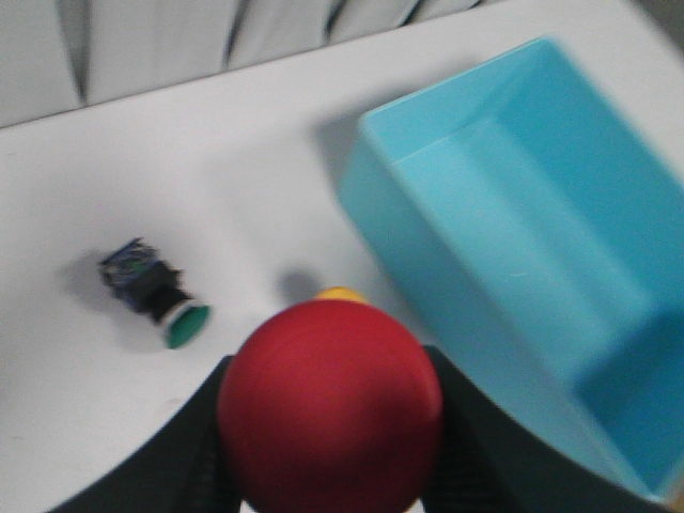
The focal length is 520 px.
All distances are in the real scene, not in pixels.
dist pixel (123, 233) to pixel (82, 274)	4.2 cm
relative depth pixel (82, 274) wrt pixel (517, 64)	-10.9 cm
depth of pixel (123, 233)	41.0 cm
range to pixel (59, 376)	35.3 cm
